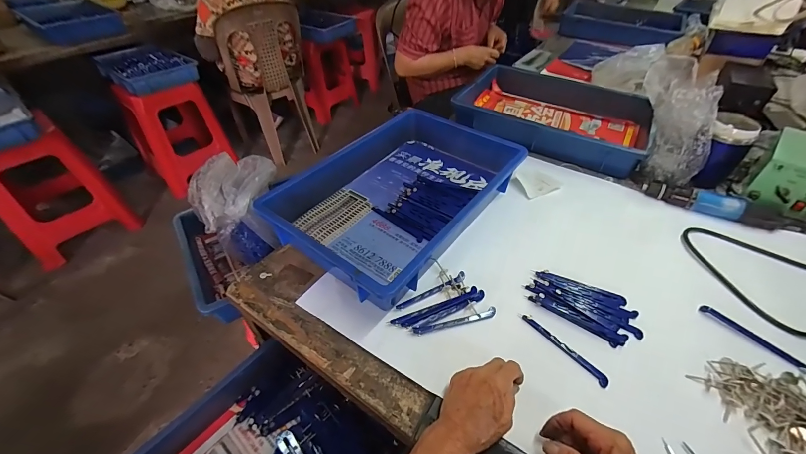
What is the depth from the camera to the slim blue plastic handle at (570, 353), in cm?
44.5
